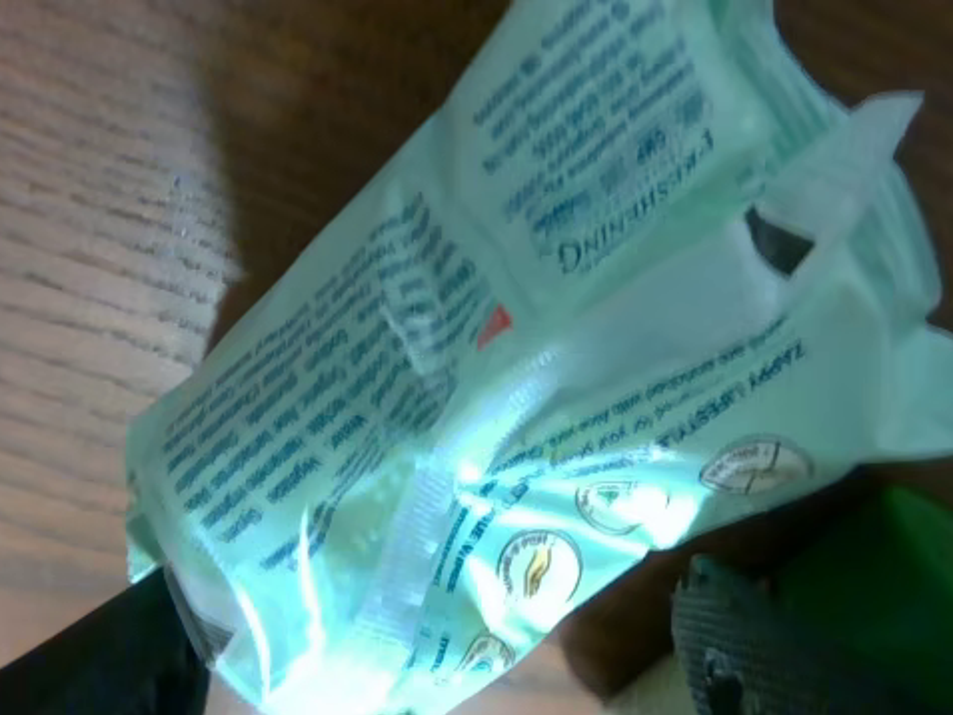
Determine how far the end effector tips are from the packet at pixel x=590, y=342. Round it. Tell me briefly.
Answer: Right now, the packet at pixel x=590, y=342 is 5 centimetres from the gripper tips.
